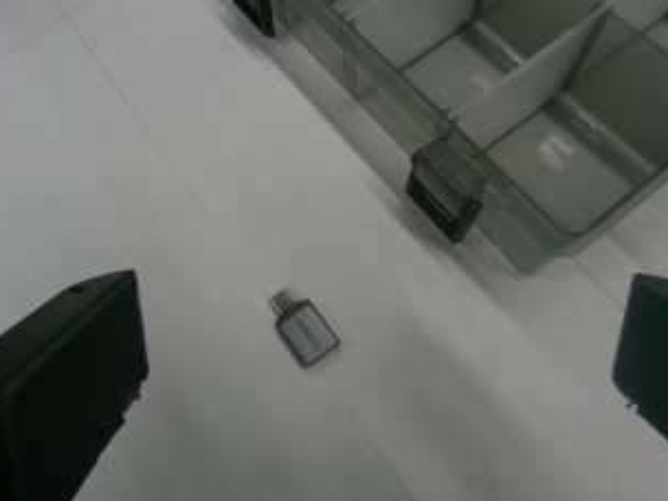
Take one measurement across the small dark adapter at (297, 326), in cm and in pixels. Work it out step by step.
Actual span ~ 1.4 cm
Edge pixels: (283, 337), (316, 313)
Span in the image = sqrt((316 - 283)**2 + (337 - 313)**2) = 41 px
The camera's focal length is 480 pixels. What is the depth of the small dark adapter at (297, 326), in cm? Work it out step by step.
Depth = focal length * actual span / span in the image = 480 * 1.4 / 41 = 16.4 cm
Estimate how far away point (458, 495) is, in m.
0.14
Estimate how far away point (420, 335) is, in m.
0.16
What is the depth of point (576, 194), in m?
0.17
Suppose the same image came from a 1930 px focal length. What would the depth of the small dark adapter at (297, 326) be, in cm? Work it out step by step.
Depth = focal length * actual span / span in the image = 1930 * 1.4 / 41 = 65.9 cm
